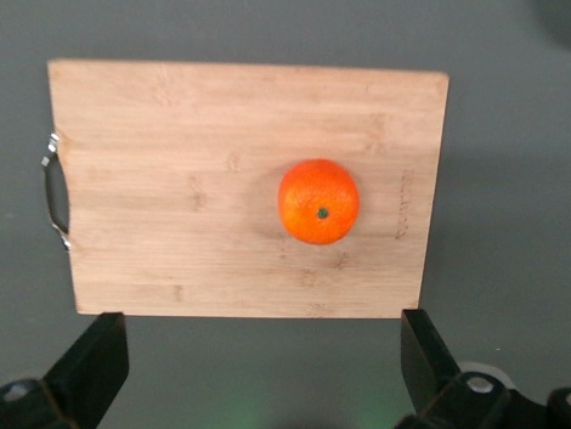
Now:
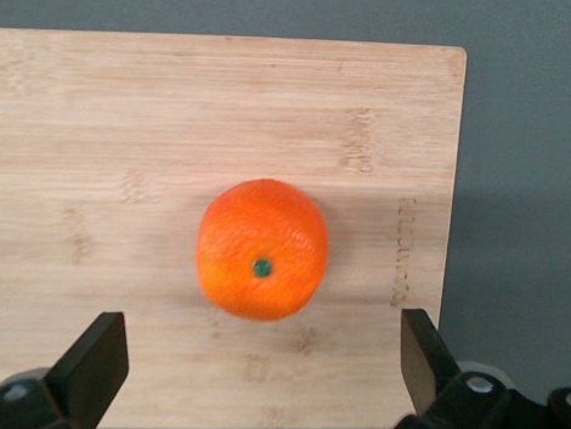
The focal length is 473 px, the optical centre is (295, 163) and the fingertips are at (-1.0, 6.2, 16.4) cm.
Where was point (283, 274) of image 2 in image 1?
[334, 216]
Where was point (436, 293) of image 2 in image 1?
[425, 230]
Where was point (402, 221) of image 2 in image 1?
[404, 185]
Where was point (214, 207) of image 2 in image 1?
[290, 176]
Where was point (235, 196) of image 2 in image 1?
[304, 170]
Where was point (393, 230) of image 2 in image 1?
[398, 190]
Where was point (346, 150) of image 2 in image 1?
[370, 139]
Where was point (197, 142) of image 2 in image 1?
[275, 135]
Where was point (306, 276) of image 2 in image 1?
[348, 218]
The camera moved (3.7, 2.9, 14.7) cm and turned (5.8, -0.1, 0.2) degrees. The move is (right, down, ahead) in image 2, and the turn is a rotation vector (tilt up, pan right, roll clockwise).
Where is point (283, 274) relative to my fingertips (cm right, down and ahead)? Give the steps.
Same point in image 1: (334, 216)
Lens distortion: small
Corrected for the turn = (334, 216) rotated by (-5.8, 0.1, -0.2) degrees = (336, 265)
Parallax in x = 336 - 283 = 53 px
Pixels from centre = 336 - 295 = 41 px
Depth = (focal length * move right - pixels from centre * move ahead) / parallax = (473 * 3.7 - 41 * 14.7) / 53 = (1750.1 - 602.7) / 53 = 1147.4 / 53 = 21.6 cm
Right of the camera = (x - centre x) * depth / focal length = (283 - 295) * 21.6 / 473 = -0.5 cm
Down from the camera = (y - centre y) * depth / focal length = (274 - 163) * 21.6 / 473 = 5.1 cm
From the fingertips = (right, down, depth) - fingertips = (-0.5, 5.1, 21.6) - (-1.0, 6.2, 16.4) = (0.5, -1.1, 5.2) cm
Between the fingers? no
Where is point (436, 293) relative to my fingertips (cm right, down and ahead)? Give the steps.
Same point in image 1: (425, 230)
Lens distortion: small, but the parallax is too slight for a reliable depth
Depth ~ 28.4 cm
Right of the camera ~ 8.6 cm
Down from the camera ~ 7.9 cm
From the fingertips = (right, down, depth) - fingertips = (8.6, 7.9, 28.4) - (-1.0, 6.2, 16.4) = (9.6, 1.7, 12.0) cm
Between the fingers? no
